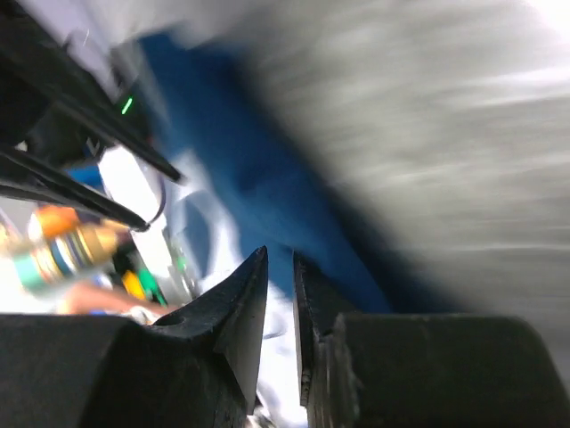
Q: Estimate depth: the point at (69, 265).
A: 232.6 centimeters.
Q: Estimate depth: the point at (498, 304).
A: 9.5 centimeters.
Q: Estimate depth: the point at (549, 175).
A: 6.9 centimeters.
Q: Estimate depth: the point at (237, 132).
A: 16.3 centimeters.
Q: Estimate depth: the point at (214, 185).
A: 17.4 centimeters.
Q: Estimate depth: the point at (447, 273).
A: 10.6 centimeters.
